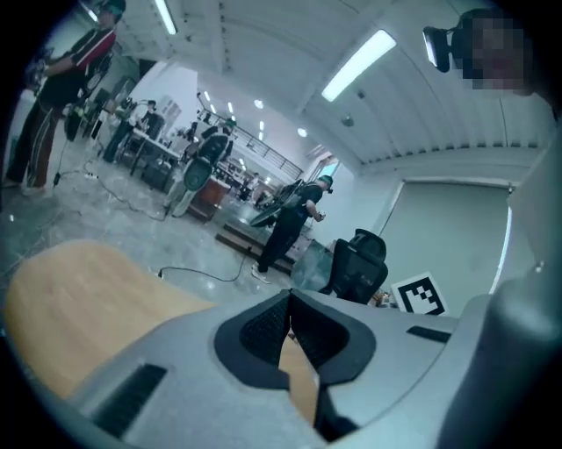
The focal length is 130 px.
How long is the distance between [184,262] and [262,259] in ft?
3.132

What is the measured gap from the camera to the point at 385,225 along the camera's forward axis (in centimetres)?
188.3

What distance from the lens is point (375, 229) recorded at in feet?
6.393

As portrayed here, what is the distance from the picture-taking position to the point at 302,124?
2.291 meters

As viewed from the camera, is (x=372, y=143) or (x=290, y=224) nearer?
(x=290, y=224)

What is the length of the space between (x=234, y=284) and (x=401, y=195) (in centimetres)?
282.5

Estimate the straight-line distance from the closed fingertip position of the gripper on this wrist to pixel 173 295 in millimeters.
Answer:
521

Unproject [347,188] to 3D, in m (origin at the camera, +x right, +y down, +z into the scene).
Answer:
(1.537, -0.899, 3.001)

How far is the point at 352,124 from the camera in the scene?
4.950ft

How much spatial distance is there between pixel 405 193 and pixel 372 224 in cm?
80.4

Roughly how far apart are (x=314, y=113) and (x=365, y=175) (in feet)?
5.611

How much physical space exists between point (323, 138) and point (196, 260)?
10.000 feet

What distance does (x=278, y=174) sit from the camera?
17.710 ft

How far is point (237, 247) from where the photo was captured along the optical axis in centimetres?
200.2

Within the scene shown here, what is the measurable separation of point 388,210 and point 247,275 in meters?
2.424

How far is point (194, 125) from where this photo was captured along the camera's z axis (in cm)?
313.9

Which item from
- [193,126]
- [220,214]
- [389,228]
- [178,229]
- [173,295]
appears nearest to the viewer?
[173,295]

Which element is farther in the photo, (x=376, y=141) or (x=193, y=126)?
(x=193, y=126)

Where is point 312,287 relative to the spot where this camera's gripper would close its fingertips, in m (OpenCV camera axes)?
(0.383, 0.811, 1.631)

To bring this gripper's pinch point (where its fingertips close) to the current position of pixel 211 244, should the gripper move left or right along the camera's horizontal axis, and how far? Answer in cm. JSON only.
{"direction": "left", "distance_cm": 101.9}

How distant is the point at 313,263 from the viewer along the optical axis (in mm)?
1832

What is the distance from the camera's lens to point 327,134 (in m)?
2.389

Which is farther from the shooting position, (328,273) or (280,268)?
(280,268)

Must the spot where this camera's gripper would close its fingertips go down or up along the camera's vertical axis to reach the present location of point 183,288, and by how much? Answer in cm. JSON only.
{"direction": "down", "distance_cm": 44.4}

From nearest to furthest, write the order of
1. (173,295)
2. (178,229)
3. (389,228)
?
(173,295) → (178,229) → (389,228)

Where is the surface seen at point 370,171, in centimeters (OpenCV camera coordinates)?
(185.8, -117.9, 246.6)

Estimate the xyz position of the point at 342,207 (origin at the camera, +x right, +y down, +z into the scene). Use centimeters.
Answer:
(132.5, -42.1, 289.0)
